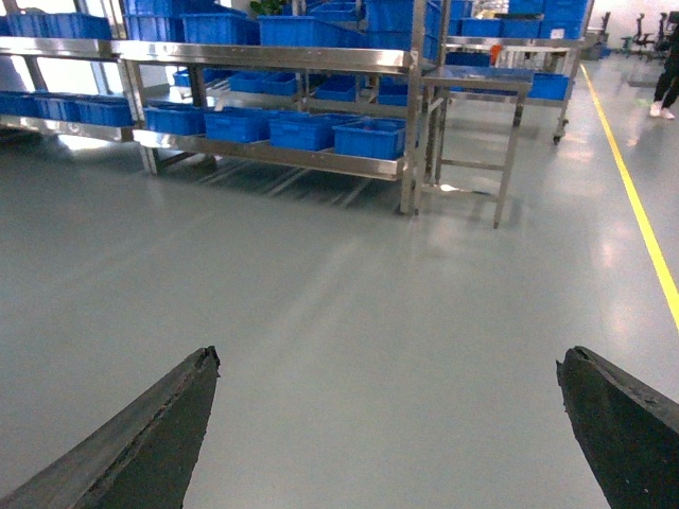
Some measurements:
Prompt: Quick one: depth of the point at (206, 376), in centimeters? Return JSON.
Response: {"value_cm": 9.2}

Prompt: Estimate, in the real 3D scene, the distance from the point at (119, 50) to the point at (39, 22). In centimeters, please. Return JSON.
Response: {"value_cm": 67.1}

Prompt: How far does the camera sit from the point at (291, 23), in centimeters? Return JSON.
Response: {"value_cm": 222.9}

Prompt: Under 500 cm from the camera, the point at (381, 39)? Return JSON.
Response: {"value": true}

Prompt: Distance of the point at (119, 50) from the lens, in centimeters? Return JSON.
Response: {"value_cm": 263.7}

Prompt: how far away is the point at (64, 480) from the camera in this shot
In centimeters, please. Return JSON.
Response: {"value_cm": 6.1}

